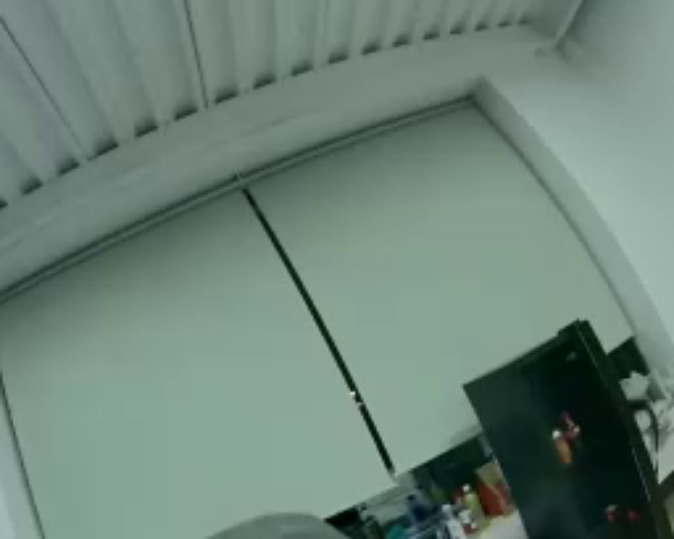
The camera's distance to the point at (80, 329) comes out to 1.76 m.
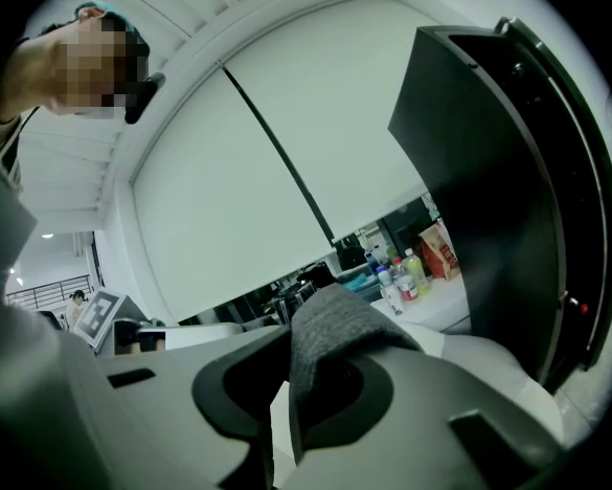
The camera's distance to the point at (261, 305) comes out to 1.21 m.
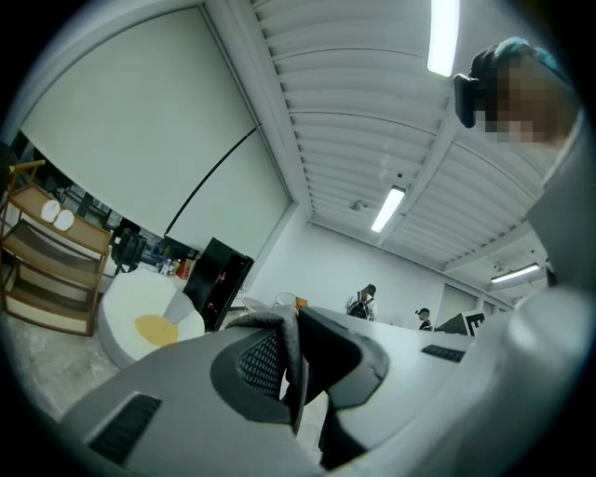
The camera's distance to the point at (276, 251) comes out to 2.92 m.
